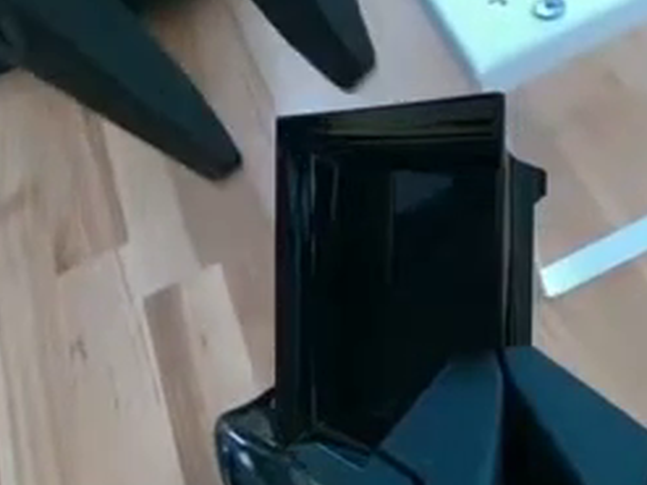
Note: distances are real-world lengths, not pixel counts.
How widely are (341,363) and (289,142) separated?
0.04 meters

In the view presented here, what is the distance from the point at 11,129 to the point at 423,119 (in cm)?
48.0

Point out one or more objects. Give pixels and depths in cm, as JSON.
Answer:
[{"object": "rectangular black plate", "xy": [396, 294], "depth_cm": 13.8}]

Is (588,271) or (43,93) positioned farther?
(43,93)

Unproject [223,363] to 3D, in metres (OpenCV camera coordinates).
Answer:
(-0.045, 0.057, 0.411)

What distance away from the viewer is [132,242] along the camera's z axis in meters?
0.47

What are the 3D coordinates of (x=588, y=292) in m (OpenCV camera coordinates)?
(0.117, 0.022, 0.364)

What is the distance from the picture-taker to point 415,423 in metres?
0.08

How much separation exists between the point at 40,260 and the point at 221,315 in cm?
12.3

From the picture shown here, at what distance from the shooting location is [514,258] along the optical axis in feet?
0.39

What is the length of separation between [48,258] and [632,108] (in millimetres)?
321

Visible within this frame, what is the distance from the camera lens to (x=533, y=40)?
24.5 centimetres

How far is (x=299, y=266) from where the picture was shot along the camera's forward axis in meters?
0.14

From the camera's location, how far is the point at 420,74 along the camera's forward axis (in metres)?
0.46

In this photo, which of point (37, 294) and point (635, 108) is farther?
point (37, 294)

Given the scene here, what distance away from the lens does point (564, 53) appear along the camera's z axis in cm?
24.9

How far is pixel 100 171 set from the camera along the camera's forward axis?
0.51 m
